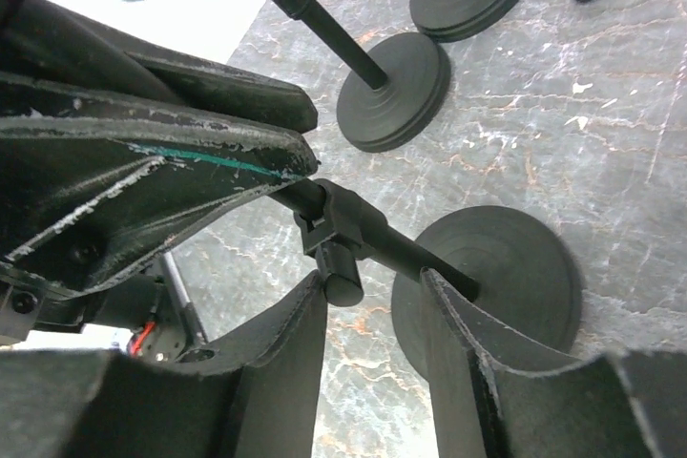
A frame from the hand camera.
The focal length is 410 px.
The distance from the fingertips to the stand at <398, 80> is 231 millimetres.
